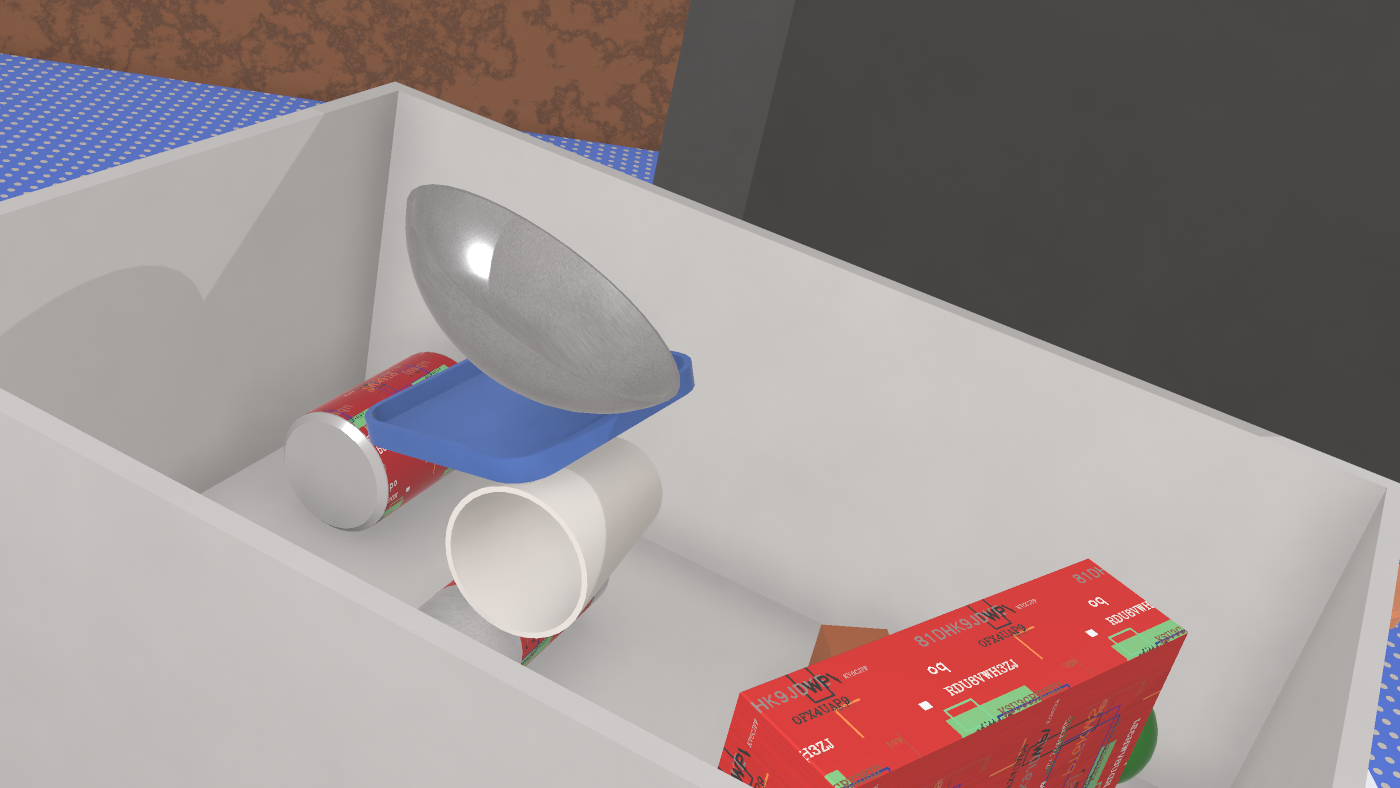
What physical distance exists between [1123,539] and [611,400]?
11.27 inches

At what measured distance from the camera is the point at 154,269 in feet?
2.496

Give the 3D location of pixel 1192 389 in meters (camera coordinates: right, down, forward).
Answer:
(0.292, -0.003, 0.892)

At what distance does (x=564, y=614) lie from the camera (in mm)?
736

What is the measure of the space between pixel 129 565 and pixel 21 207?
0.724ft

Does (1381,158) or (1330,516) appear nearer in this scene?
(1330,516)

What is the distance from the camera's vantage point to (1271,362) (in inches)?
34.10

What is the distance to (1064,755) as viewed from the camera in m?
0.647

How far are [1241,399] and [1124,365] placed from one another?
0.069 meters

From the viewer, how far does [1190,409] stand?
741 millimetres

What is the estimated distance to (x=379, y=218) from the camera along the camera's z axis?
92.6cm

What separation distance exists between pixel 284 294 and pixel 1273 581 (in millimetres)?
561

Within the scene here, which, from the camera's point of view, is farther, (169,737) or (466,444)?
(466,444)

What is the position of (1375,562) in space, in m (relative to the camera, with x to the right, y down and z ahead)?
(0.291, 0.073, 0.647)

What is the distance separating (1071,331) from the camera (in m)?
0.910

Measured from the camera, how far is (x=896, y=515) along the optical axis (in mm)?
840

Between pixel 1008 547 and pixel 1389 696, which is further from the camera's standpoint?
pixel 1389 696
